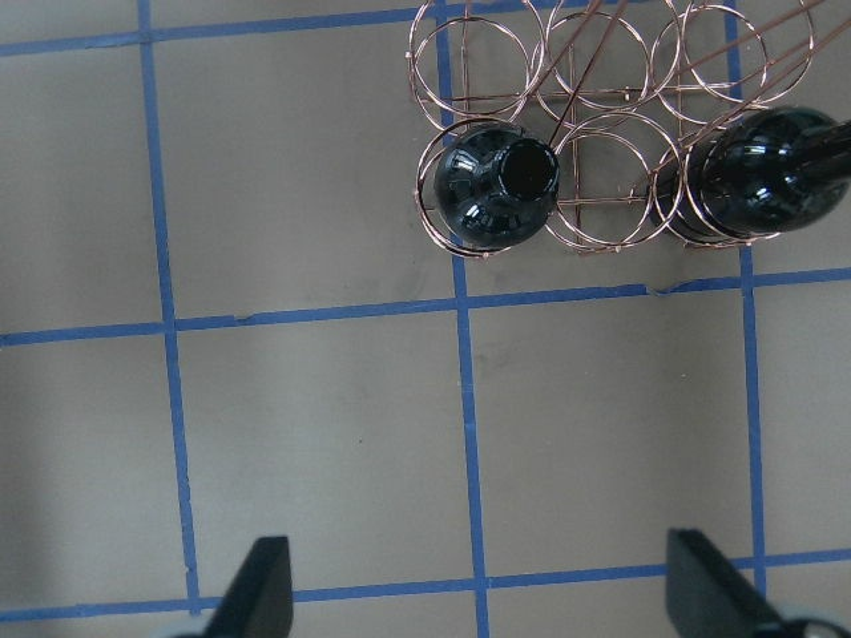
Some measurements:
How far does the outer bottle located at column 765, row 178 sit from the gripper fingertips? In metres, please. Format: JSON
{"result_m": 0.29}
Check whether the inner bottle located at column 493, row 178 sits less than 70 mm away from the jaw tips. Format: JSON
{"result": false}
